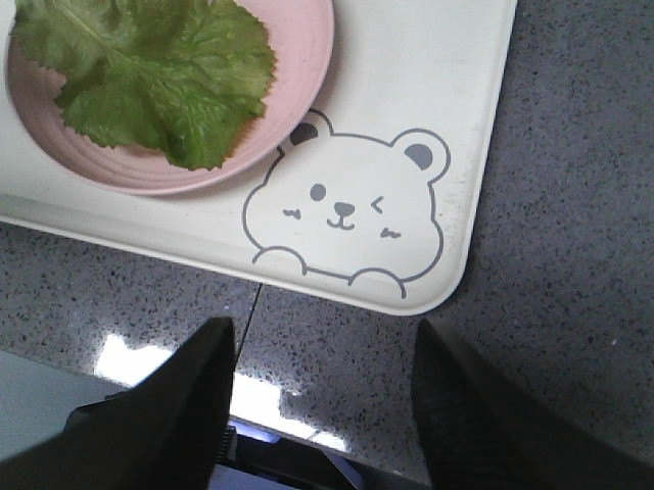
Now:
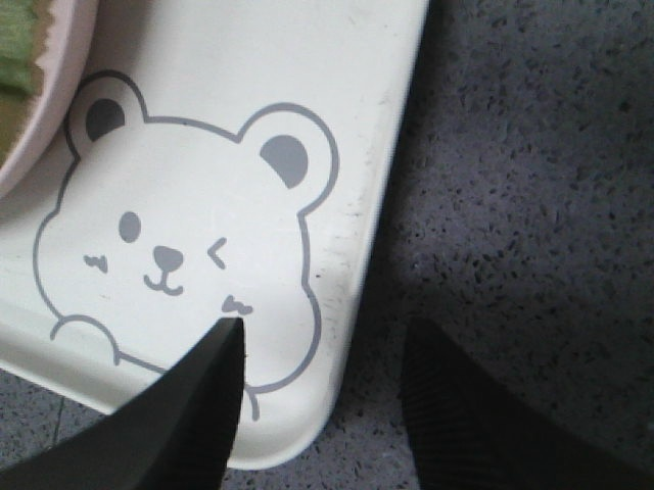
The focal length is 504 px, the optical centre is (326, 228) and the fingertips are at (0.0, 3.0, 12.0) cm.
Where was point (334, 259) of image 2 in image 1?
[450, 205]
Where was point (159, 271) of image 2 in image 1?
[338, 216]
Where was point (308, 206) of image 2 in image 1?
[433, 179]
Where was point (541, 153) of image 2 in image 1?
[551, 156]
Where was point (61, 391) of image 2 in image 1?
[261, 280]
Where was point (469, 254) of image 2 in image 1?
[521, 203]
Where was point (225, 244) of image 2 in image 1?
[382, 199]
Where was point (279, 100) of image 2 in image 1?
[415, 127]
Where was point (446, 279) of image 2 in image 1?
[509, 215]
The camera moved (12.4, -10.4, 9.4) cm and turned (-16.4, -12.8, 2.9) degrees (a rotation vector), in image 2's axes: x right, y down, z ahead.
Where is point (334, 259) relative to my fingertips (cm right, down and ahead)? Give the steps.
Match in image 1: (450, 205)
Lens distortion: small
Corrected for the turn = (450, 205) rotated by (16.4, 12.8, -2.9) degrees = (586, 34)
Shift in x = 586 - 334 = 252 px
Pixels from centre = 586 - 326 = 260 px
Depth = (focal length * move right - pixels from centre * move ahead) / shift = (504 * 12.4 - 260 * 9.4) / 252 = (6249.6 - 2444) / 252 = 3805.6 / 252 = 15.1 cm
Right of the camera = (x - centre x) * depth / focal length = (334 - 326) * 15.1 / 504 = 0.2 cm
Down from the camera = (y - centre y) * depth / focal length = (259 - 228) * 15.1 / 504 = 0.9 cm
From the fingertips = (right, down, depth) - fingertips = (0.2, 0.9, 15.1) - (0.0, 3.0, 12.0) = (0.2, -2.1, 3.1) cm
Between the fingers? no
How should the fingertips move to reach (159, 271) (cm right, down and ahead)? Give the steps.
Match in image 1: (338, 216)
Lens distortion: small
Corrected for the turn = (338, 216) rotated by (16.4, 12.8, -2.9) degrees = (453, 59)
Shift in x = 453 - 159 = 294 px
Pixels from centre = 453 - 326 = 127 px
Depth = (focal length * move right - pixels from centre * move ahead) / shift = (504 * 12.4 - 127 * 9.4) / 294 = (6249.6 - 1193.8) / 294 = 5055.8 / 294 = 17.2 cm
Right of the camera = (x - centre x) * depth / focal length = (159 - 326) * 17.2 / 504 = -5.7 cm
Down from the camera = (y - centre y) * depth / focal length = (271 - 228) * 17.2 / 504 = 1.5 cm
From the fingertips = (right, down, depth) - fingertips = (-5.7, 1.5, 17.2) - (0.0, 3.0, 12.0) = (-5.7, -1.5, 5.2) cm
Between the fingers? no
